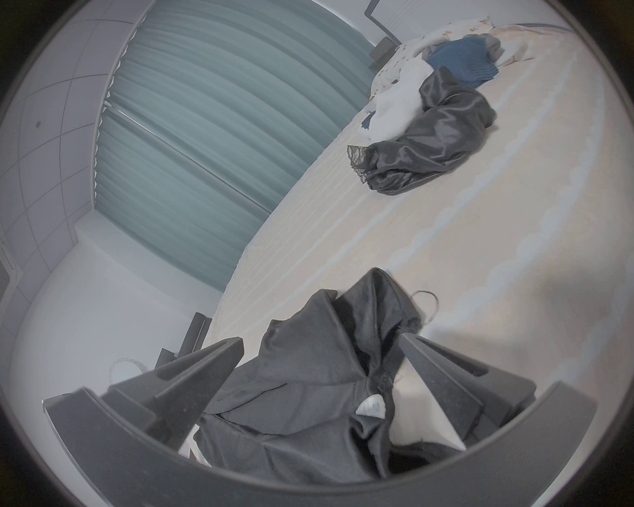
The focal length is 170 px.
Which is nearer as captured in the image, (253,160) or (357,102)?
(357,102)

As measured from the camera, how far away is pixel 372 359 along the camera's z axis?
0.11 meters

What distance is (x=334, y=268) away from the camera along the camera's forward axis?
0.24 meters

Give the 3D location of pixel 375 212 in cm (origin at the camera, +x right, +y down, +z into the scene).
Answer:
(8.4, -5.9, 23.3)

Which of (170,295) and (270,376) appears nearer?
(270,376)

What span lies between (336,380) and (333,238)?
0.705 ft

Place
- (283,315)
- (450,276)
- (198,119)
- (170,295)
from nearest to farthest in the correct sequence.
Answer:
(450,276), (283,315), (198,119), (170,295)

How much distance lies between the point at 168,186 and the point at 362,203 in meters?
2.01

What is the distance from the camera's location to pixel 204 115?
101.5 centimetres

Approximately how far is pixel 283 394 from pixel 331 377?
0.285ft

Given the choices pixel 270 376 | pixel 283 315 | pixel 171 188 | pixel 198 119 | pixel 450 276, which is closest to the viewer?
pixel 450 276

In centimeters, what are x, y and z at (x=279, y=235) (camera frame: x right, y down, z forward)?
(-14.5, -7.2, 66.5)

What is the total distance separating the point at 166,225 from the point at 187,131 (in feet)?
3.63

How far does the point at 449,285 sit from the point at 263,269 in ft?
1.84

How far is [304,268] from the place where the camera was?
316mm

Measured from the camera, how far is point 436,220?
0.14 meters

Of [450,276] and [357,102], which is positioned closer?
[450,276]

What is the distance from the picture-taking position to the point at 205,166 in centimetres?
128.4

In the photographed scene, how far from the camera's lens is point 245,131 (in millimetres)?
1144

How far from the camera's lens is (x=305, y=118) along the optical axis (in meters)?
1.11

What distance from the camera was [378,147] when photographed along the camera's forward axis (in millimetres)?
207

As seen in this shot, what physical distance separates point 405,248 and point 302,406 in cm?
19.3

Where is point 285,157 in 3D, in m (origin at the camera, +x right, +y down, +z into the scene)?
(-0.258, -0.801, 1.298)
